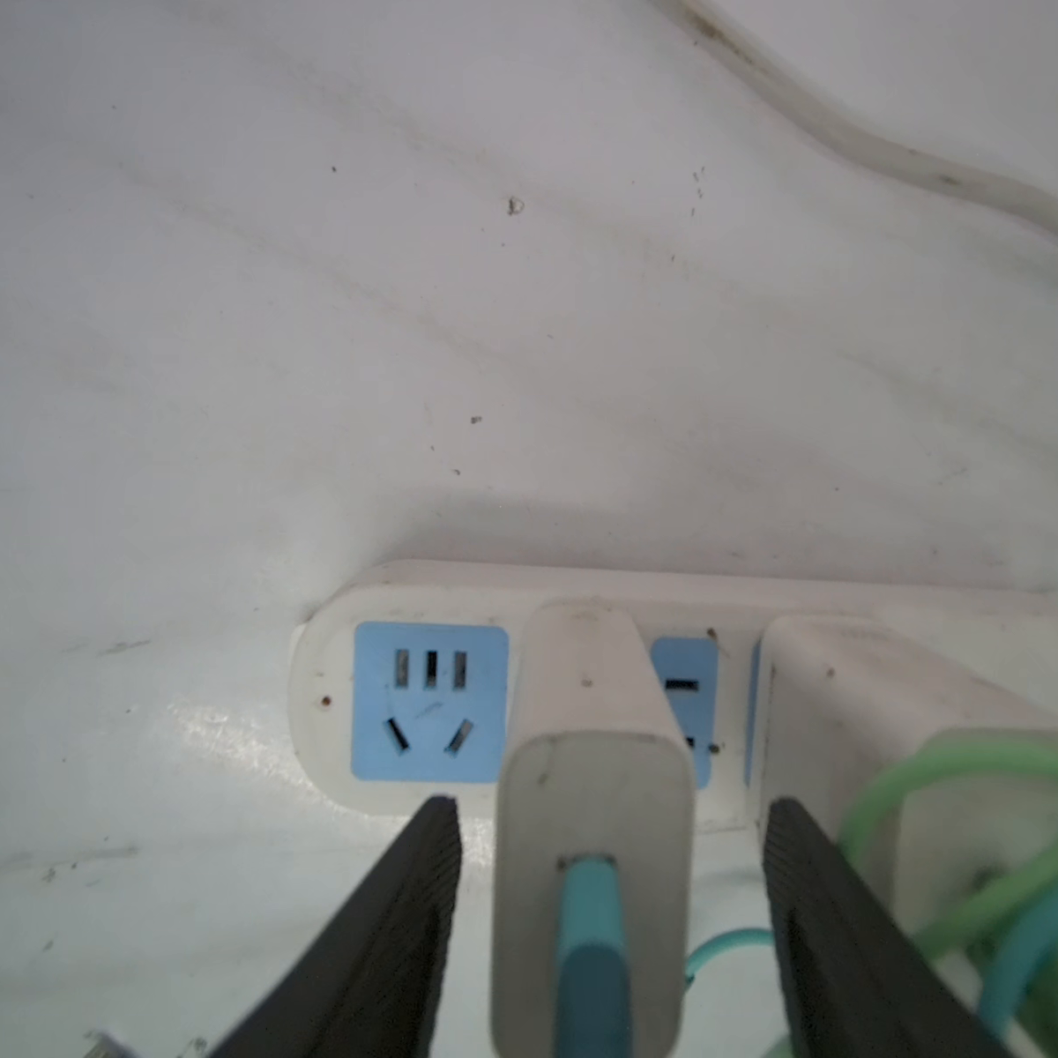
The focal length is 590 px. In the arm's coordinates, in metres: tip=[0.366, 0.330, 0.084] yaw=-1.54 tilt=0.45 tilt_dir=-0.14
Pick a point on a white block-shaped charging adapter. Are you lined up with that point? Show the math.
White block-shaped charging adapter: pixel (599, 780)
Spot straight below the gripper: (616, 844)
Error right in the image ≈ -0.003 m
Error up in the image ≈ 0.019 m
Image right, in the arm's axes = (cos(yaw), sin(yaw)) = (cos(-1.54), sin(-1.54)) = (0.031, -1.000)
Image up, in the arm's axes = (-sin(yaw), cos(yaw)) = (1.000, 0.031)
Move = error right × image right + error up × image up = -0.003 × (0.031, -1.000) + 0.019 × (1.000, 0.031) = (0.019, 0.004) m
Target = tip + move = (0.366, 0.330) + (0.019, 0.004) = (0.385, 0.334) m
Length of the move = √(0.019² + 0.004²) = 0.019 m
Lined up (within 0.02 m)? 0.019 < 0.02, so yes
